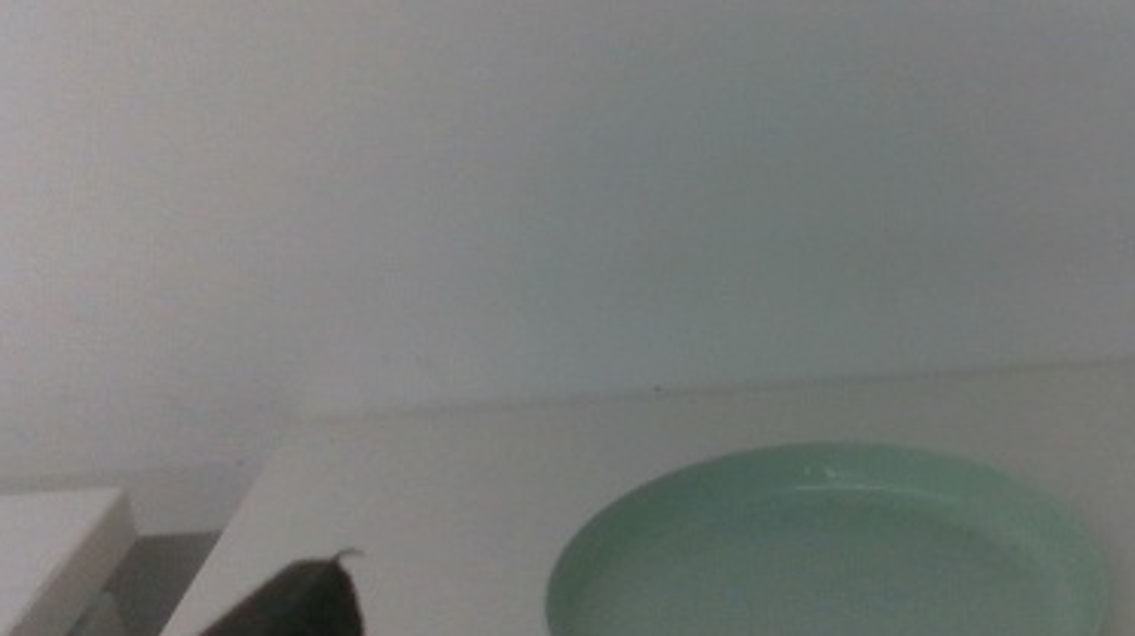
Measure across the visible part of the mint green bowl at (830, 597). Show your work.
Physical size ≈ 18.2 cm
Opposite edges: (549, 617), (1102, 617)
Size in the image = 1102 − 549 = 553 px
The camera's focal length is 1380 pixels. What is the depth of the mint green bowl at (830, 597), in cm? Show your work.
Distance from the camera = focal length × physical size ÷ size in the image = 1380 × 18.2 ÷ 553 = 45.4 cm
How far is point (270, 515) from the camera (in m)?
0.568
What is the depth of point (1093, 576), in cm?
46.5
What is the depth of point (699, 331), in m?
0.643
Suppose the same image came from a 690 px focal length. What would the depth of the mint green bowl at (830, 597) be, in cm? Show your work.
Distance from the camera = focal length × physical size ÷ size in the image = 690 × 18.2 ÷ 553 = 22.7 cm
